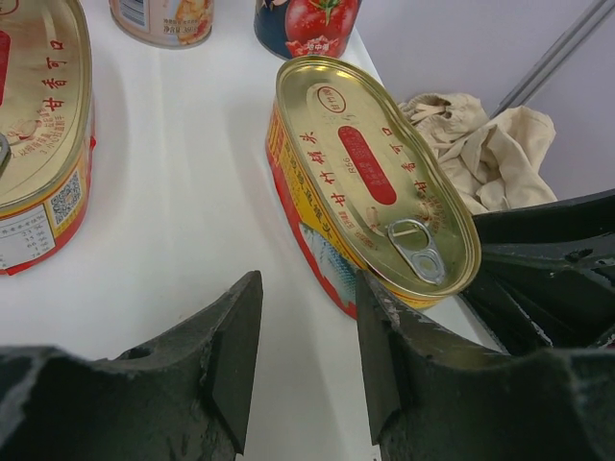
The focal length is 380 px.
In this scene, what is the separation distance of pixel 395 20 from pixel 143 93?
0.468 m

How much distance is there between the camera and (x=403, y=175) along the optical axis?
0.598 feet

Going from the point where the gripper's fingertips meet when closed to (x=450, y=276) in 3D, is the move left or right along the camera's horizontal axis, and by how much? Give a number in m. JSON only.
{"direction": "right", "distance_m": 0.058}

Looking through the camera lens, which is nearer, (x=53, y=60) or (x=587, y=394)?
(x=587, y=394)

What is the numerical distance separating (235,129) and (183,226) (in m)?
0.074

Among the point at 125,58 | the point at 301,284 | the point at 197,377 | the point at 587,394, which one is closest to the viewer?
the point at 587,394

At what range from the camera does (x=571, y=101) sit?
72.7 centimetres

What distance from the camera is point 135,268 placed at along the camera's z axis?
15.8 cm

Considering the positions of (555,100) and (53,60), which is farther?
(555,100)

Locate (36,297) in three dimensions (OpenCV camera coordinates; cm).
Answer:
(-10.5, 2.6, 14.1)

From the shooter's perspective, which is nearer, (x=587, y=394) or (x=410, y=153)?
(x=587, y=394)

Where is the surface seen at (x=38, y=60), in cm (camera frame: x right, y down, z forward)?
(-11.4, -7.0, 15.4)

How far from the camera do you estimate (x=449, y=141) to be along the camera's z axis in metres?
0.705

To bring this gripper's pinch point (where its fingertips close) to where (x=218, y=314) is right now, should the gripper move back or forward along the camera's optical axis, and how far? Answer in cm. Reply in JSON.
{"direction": "back", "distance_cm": 5.2}

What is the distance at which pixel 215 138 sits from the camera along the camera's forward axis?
0.211 m

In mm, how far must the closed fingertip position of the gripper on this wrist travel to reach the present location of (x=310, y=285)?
31

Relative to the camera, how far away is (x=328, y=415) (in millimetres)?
149

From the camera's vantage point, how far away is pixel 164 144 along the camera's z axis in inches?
7.82

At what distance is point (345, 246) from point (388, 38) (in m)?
0.535

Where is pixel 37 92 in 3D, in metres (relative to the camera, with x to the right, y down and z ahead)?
(-0.108, -0.054, 0.145)

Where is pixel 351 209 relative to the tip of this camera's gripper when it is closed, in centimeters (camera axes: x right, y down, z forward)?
(1.9, -2.8, 1.2)

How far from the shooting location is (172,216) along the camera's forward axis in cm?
17.7

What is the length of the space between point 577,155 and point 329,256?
2.543 feet

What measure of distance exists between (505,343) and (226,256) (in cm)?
13.7

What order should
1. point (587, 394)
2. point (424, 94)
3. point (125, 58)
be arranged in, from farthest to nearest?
point (424, 94)
point (125, 58)
point (587, 394)

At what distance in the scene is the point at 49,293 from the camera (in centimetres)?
14.3

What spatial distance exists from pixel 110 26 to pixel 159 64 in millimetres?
41
